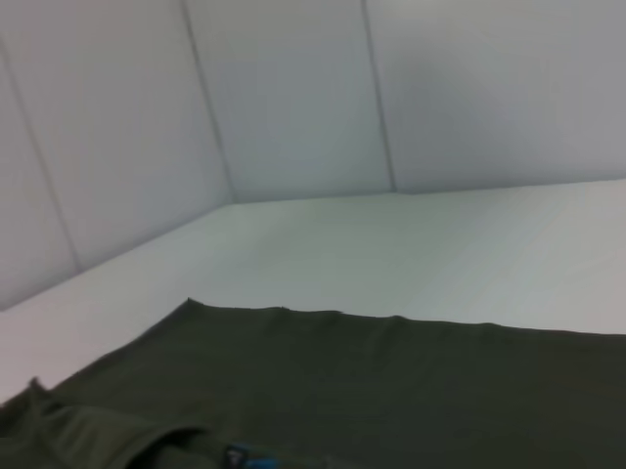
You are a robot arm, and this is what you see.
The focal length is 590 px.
- farther from camera (the label at (245, 455) vs the spot at pixel (212, 81)): The spot at pixel (212, 81)
- distance between the label at (245, 455) and the spot at pixel (503, 129): 26.7 in
- larger camera distance the shirt at (391, 392) or the spot at pixel (218, 274): The spot at pixel (218, 274)
- the spot at pixel (447, 313) depth (from camera): 21.7 in
